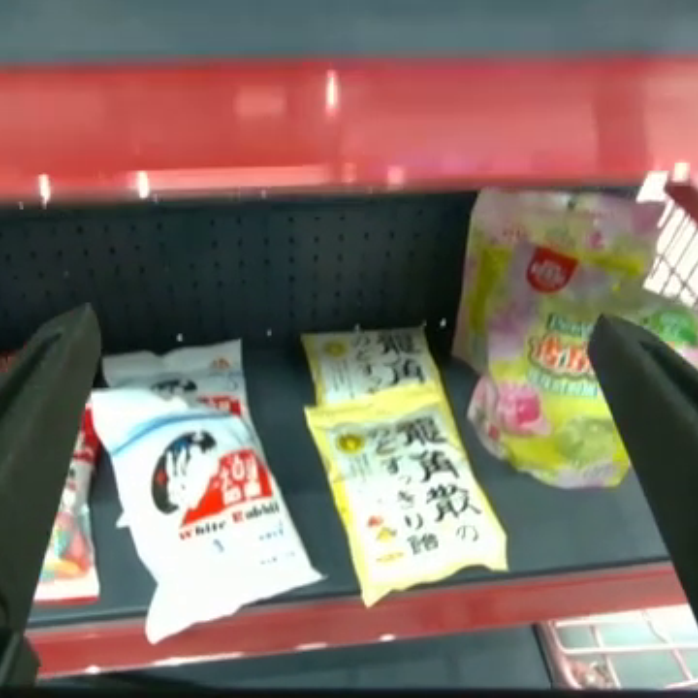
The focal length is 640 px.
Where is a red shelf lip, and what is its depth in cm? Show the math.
Location: (33, 136)
Edges: (301, 60), (303, 188)
Size in the image = sqrt((303 - 301)**2 + (188 - 60)**2) = 128 px
Physical size ~ 3.6 cm
Depth = focal length * physical size / size in the image = 640 * 3.6 / 128 = 18.0 cm
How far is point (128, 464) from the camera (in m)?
0.44
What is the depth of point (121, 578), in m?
0.43
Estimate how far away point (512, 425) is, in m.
0.49
